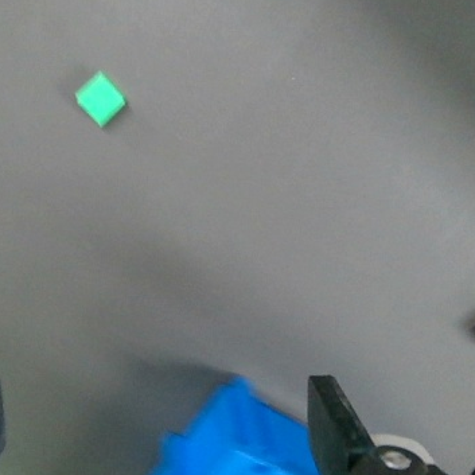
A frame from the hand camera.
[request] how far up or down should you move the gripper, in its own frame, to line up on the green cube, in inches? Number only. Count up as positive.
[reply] 5.8
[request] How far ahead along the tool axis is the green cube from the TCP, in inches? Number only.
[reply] 15.3
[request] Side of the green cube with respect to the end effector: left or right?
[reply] left
